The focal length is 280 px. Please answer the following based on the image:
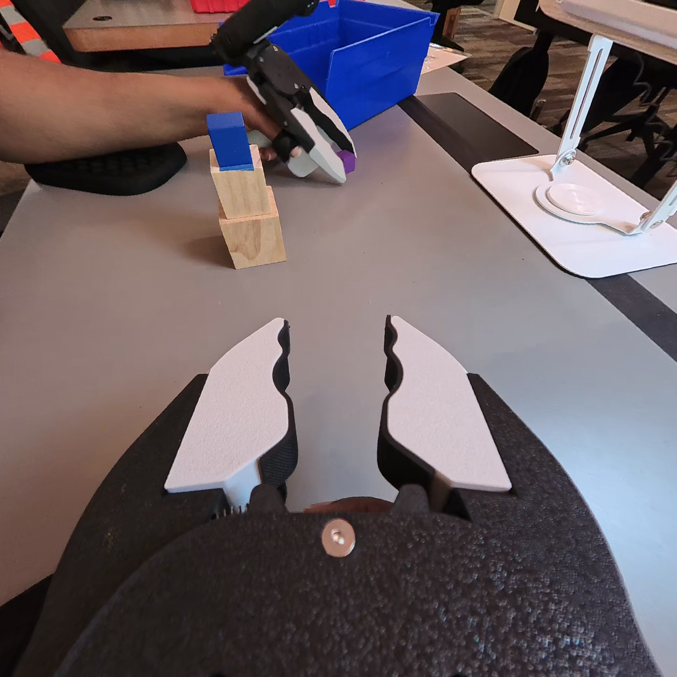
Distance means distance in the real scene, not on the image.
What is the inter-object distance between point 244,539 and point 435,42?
3852 millimetres

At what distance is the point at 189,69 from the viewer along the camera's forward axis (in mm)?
602

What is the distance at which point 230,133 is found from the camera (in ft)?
0.651

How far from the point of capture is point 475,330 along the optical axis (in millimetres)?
245

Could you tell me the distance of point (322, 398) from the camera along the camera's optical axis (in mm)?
210

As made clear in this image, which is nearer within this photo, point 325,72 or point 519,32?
point 325,72

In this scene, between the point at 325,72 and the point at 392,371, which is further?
the point at 325,72

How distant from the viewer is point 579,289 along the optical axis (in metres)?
0.273

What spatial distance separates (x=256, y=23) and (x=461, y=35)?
507.4 centimetres

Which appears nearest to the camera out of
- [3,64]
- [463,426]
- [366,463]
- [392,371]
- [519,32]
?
[463,426]

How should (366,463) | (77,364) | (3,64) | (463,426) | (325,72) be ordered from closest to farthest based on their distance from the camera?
(463,426)
(366,463)
(77,364)
(3,64)
(325,72)

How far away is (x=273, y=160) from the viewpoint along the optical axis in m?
0.398

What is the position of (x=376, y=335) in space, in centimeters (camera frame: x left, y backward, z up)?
(-3.2, -24.1, 0.2)

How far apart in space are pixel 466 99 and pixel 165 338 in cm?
66.3

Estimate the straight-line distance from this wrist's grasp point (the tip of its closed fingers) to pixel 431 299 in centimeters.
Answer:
15.1

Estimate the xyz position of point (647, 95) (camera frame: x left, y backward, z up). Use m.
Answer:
(-1.269, -1.166, 0.996)

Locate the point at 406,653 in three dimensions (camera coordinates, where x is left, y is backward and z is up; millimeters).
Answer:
(-9, -38, -42)

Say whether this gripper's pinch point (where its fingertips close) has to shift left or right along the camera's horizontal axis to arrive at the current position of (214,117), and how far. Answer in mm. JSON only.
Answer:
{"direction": "left", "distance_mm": 88}

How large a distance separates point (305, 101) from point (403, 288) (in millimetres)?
270

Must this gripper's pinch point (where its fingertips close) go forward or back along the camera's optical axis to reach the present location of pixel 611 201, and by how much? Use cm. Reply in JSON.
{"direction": "forward", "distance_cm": 20.1}

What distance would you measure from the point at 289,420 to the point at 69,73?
465 millimetres

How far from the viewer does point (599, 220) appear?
31.9 centimetres

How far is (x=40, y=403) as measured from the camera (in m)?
0.204

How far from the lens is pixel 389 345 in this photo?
0.385 ft

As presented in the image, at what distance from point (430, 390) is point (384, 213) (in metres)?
0.301

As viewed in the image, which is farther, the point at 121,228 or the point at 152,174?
the point at 152,174

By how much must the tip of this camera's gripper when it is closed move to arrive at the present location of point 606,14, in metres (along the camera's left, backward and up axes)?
(-0.214, -0.083, 0.250)
